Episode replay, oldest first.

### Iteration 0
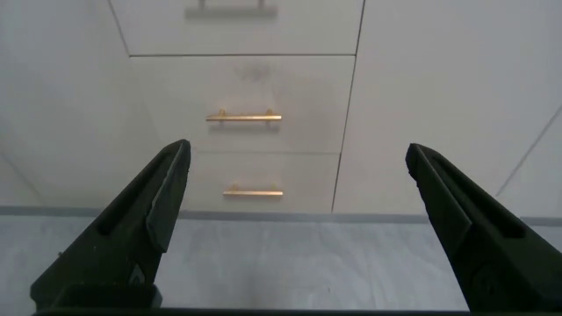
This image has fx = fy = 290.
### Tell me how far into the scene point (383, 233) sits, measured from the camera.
0.84 metres

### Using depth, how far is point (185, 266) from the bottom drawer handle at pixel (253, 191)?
0.30 metres

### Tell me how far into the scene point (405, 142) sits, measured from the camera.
0.62 metres


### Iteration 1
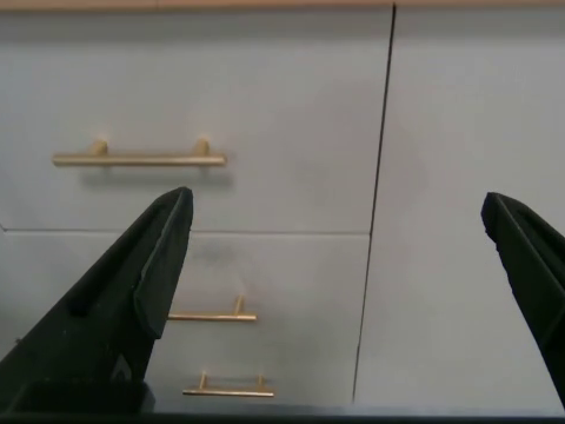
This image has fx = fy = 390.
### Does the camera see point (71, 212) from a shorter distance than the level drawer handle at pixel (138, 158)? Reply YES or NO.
NO

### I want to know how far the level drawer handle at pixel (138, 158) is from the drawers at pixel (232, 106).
0.08 metres

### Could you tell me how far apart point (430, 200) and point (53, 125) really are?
0.32 metres


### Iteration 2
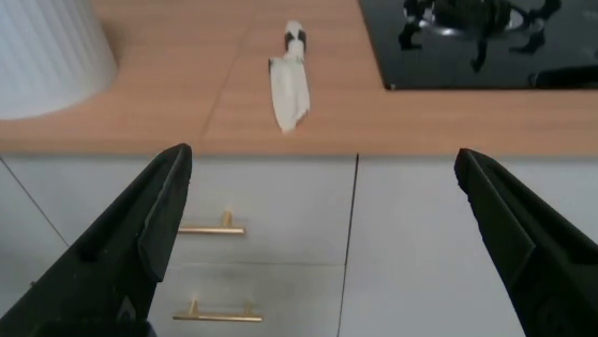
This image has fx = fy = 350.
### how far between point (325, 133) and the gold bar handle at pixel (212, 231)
0.19 metres

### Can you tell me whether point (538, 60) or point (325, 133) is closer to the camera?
point (325, 133)

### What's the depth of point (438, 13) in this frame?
0.53 metres


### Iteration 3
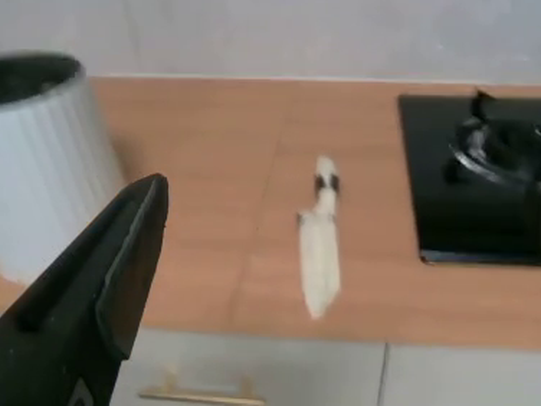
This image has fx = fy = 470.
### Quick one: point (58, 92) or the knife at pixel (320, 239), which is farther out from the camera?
the knife at pixel (320, 239)

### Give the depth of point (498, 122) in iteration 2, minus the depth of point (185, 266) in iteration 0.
-0.46 metres

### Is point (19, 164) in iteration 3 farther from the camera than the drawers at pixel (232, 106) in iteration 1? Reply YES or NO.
YES

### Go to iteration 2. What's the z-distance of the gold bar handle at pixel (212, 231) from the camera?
0.42 metres

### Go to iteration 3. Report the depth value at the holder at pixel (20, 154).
0.42 metres

